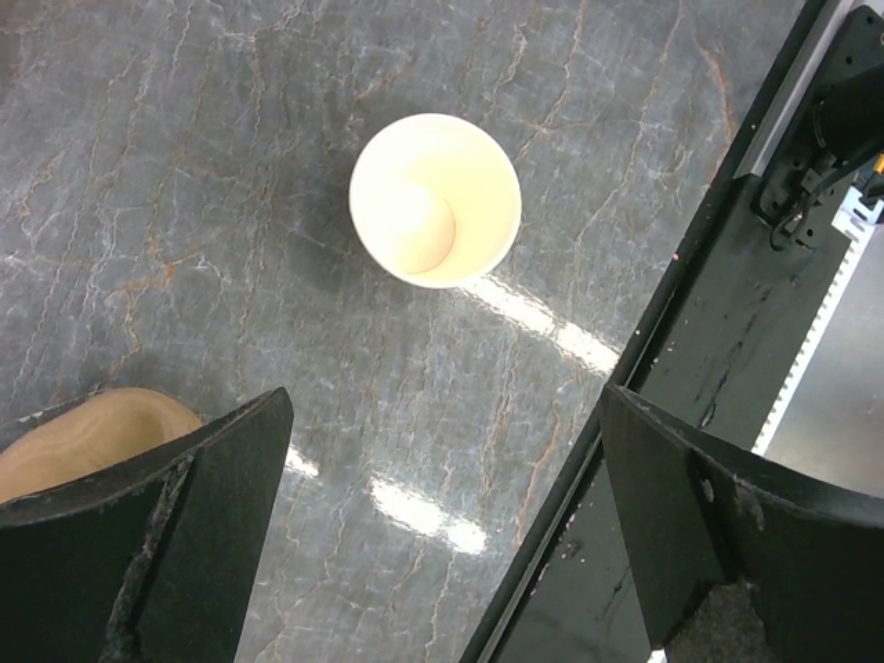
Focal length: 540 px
Still short of the tan paper cup after the jaws advance 50 cm straight ahead?
no
